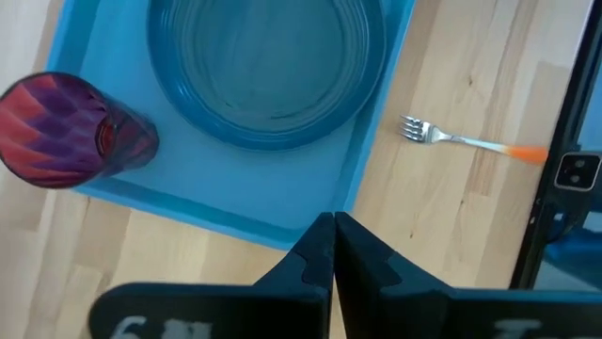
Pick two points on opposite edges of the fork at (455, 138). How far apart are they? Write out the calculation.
Physical span: about 19.1 cm
Edges: (399, 126), (545, 159)
Span in the image = sqrt((545 - 399)^2 + (159 - 126)^2) = 150 px
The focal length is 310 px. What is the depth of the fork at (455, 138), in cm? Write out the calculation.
Depth = focal length * physical span / span in the image = 310 * 19.1 / 150 = 39.5 cm
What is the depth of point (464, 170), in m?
0.371
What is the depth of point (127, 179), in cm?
34.4
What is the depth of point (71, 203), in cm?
34.4
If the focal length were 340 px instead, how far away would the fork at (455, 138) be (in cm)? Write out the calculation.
Depth = focal length * physical span / span in the image = 340 * 19.1 / 150 = 43.3 cm
